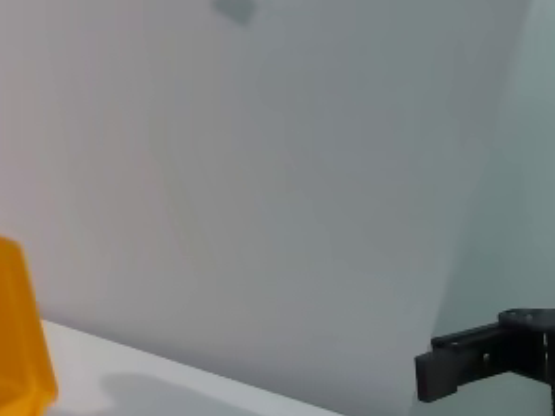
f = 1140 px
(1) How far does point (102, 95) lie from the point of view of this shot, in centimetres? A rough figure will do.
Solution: 83cm
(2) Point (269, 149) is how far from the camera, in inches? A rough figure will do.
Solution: 32in
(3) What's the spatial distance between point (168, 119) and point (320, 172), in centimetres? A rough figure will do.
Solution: 12cm
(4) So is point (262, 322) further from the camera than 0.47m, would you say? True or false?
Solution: true
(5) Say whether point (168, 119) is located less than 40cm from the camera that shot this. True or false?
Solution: false
